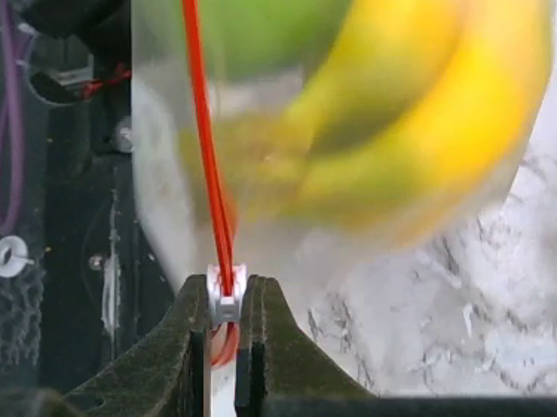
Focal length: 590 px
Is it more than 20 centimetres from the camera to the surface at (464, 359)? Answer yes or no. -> Yes.
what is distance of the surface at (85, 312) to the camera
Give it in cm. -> 42.4
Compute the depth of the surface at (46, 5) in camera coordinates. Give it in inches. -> 13.5
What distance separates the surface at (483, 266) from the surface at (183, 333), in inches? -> 11.8
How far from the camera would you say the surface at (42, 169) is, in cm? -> 46.4
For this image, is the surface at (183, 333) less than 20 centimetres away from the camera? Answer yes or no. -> Yes.
